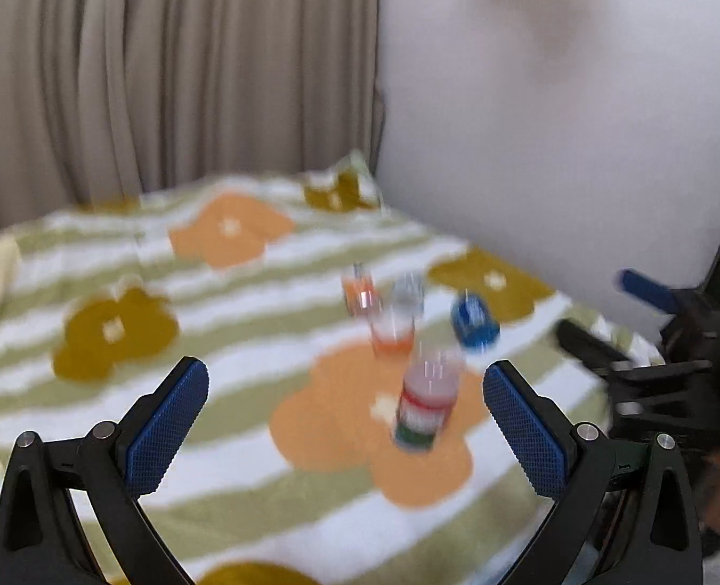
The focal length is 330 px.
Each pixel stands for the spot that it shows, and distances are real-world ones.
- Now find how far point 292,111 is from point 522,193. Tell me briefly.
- I get 84.3cm.
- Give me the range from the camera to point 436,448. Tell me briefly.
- I'd estimate 39.3cm.
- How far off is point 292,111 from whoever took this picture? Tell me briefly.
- That's 106.6cm.
